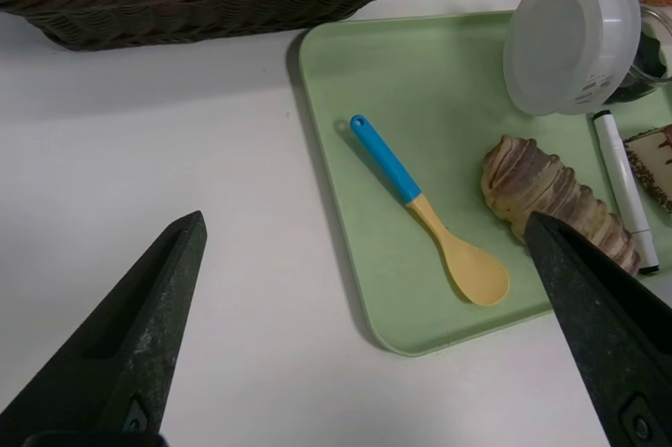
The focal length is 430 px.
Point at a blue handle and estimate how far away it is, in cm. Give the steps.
Location: (367, 134)
Edge pixels: (355, 116), (413, 198)
Size in pixels = sqrt((413 - 355)^2 + (198 - 116)^2) = 100 px
Physical size: about 7.8 cm
Depth = focal length * physical size / size in pixels = 430 * 7.8 / 100 = 33.5 cm
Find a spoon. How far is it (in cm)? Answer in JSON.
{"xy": [477, 270], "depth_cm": 34.0}
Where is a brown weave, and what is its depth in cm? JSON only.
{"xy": [84, 24], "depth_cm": 25.4}
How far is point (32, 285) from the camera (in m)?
0.274
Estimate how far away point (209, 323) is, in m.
0.295
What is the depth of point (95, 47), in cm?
30.2
